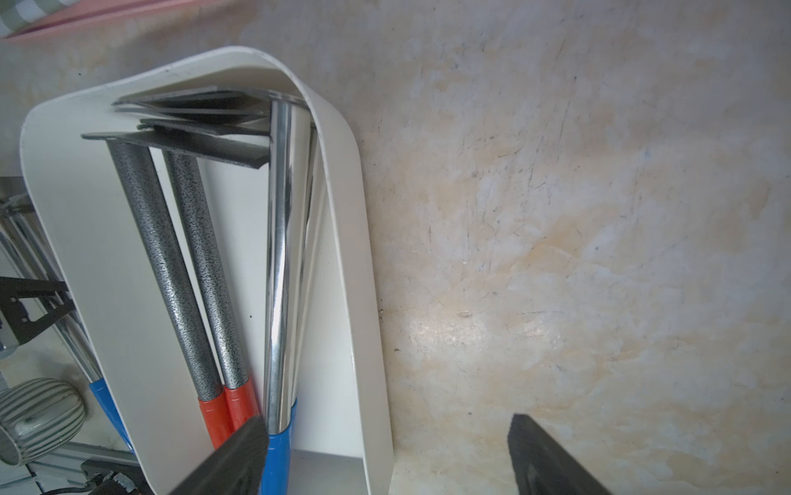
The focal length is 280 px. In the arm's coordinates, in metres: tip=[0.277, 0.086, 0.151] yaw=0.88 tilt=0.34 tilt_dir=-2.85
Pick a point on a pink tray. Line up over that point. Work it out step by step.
Pink tray: pixel (70, 16)
Where the gripper would land: (441, 278)
Offset right in the image ≈ -0.345 m
Offset up in the image ≈ 0.204 m
Image right, in the arm's axes = (cos(yaw), sin(yaw)) = (cos(0.88), sin(0.88)) = (0.637, 0.771)
Image up, in the arm's axes = (-sin(yaw), cos(yaw)) = (-0.771, 0.637)
Move = offset right × image right + offset up × image up = -0.345 × (0.637, 0.771) + 0.204 × (-0.771, 0.637) = (-0.377, -0.136) m
Goal = tip + move = (0.277, 0.086) + (-0.377, -0.136) = (-0.100, -0.050) m
Length of the move = √((-0.377)² + (-0.136)²) = 0.401 m
Lined up before moving (within 0.02 m)? 0.401 ≥ 0.02, so no
